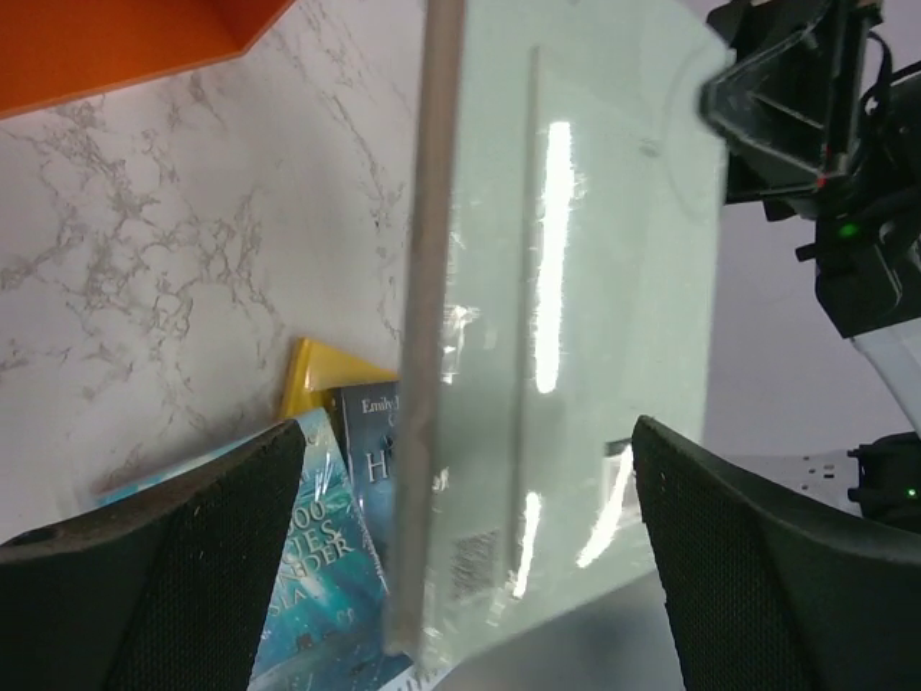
Input: Which direction, right or left, do you sweep the yellow book at (321, 367) to get it farther from the gripper, as the camera sees it?
Output: left
Input: Which way should I slide the picture under the crop box to centre the yellow book at (321, 367), left or right?
Output: right
